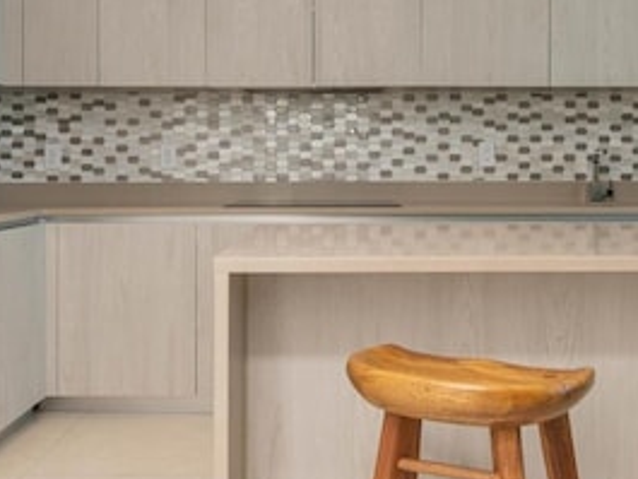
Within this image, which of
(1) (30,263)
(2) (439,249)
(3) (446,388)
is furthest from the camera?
(1) (30,263)

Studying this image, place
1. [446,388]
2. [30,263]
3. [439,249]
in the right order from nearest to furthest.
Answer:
[446,388] → [439,249] → [30,263]

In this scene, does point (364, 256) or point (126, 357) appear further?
point (126, 357)

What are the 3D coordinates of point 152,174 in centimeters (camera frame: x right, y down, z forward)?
(-71, -28, 506)

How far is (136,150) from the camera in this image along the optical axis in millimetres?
5062

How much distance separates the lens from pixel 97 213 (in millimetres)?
4552

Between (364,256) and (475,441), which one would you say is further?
(475,441)

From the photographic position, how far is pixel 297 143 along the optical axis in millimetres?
5022

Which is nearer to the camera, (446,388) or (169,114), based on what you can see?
(446,388)

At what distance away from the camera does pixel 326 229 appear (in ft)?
7.70

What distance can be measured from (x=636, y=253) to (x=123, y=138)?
11.5 ft

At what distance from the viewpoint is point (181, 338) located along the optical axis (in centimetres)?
454

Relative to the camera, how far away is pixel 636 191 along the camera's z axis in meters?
4.93

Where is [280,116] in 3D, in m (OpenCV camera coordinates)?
(-0.16, -0.53, 5.02)

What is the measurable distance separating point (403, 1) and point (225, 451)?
299cm

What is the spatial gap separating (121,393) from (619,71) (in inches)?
92.3

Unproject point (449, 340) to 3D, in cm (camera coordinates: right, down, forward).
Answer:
(26, 20, 229)

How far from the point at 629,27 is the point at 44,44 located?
233cm

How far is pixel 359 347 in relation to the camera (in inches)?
90.2

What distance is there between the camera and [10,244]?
4119 mm

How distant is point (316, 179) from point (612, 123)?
51.1 inches

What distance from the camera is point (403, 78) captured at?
15.2ft

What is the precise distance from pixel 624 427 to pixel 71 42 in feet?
10.2
